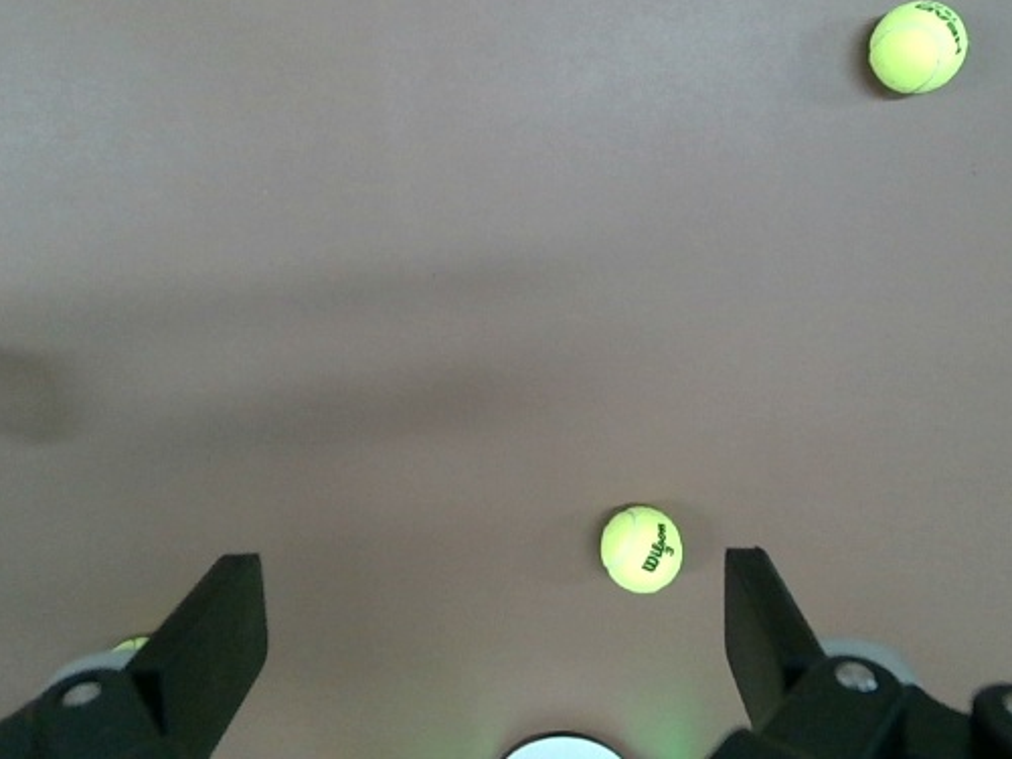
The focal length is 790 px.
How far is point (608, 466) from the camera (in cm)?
68.6
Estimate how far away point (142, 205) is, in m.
0.654
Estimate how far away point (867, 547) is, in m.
0.696
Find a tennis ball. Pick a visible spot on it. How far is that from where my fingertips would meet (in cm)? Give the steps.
Where the fingertips would meet: at (495, 561), depth ≈ 16.4 cm
Tennis ball: at (917, 41), depth ≈ 56.4 cm
Ahead = object depth - fingertip depth = 56.4 - 16.4 = 40.0 cm
Right of the fingertips ≈ 28.0 cm
Down from the fingertips ≈ -23.0 cm
Total distance = √(ahead² + right² + down²) = √(40.0² + 28.0² + (-23.0)²) = 54.0 cm
